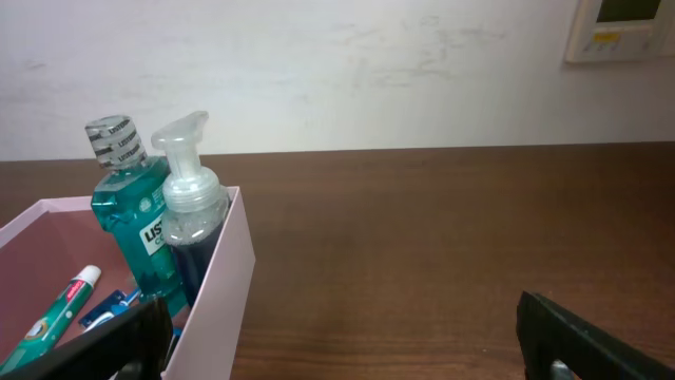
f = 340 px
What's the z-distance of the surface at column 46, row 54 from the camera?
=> Depth: 56.7 cm.
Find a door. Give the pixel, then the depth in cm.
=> I can't spot any door.
